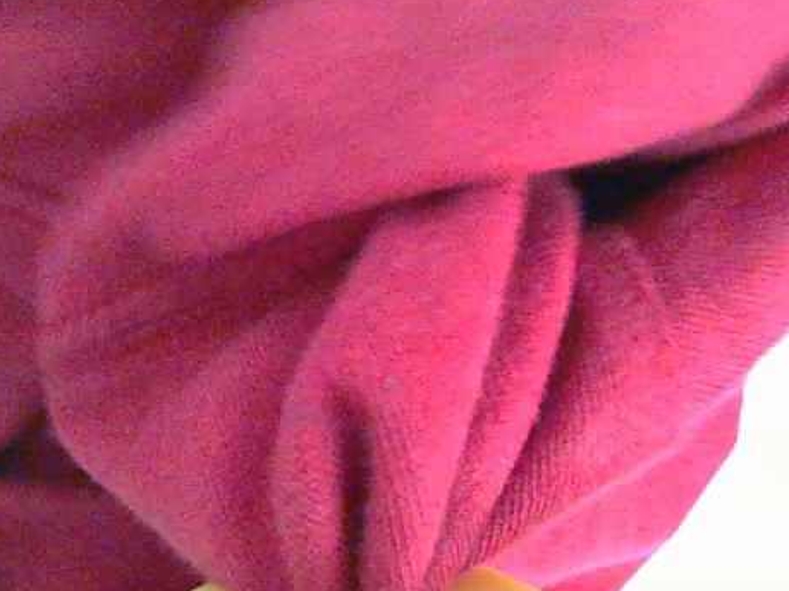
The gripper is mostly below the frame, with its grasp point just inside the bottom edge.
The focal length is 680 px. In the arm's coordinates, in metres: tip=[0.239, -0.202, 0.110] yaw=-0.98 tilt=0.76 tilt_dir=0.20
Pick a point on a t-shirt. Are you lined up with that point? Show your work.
T-shirt: pixel (394, 423)
Where the gripper would land if it went straight down: (246, 531)
Gap right in the picture ≈ -0.010 m (measured in the arm's xy plane; from this camera angle, the point appears right of the landing spot)
Gap up in the picture ≈ 0.017 m
Picture right, in the arm's axes = (cos(yaw), sin(yaw)) = (cos(-0.98), sin(-0.98)) = (0.557, -0.830)
Picture up, in the arm's axes = (-sin(yaw), cos(yaw)) = (0.830, 0.557)
Move = gap right × picture right + gap up × picture up = -0.010 × (0.557, -0.830) + 0.017 × (0.830, 0.557) = (0.009, 0.018) m
New position = tip + move = (0.239, -0.202) + (0.009, 0.018) = (0.248, -0.184) m
Distance to move = √(0.009² + 0.018²) = 0.02012 m
Lined up (within 0.02 m)? 0.02012 ≥ 0.02, so no
